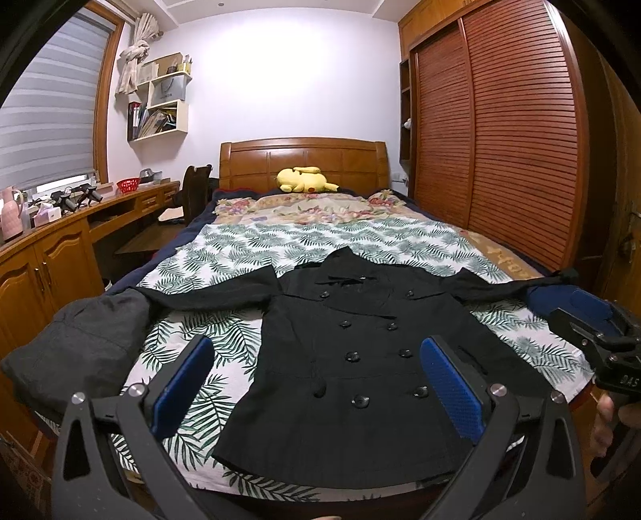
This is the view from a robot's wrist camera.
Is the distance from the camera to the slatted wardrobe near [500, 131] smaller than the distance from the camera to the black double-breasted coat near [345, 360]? No.
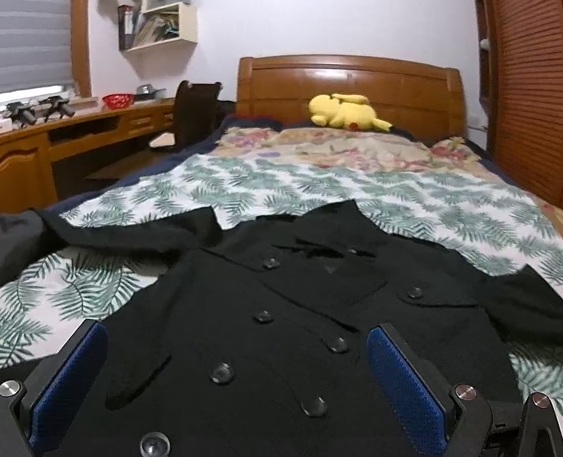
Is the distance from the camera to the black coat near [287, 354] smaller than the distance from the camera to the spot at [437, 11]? Yes.
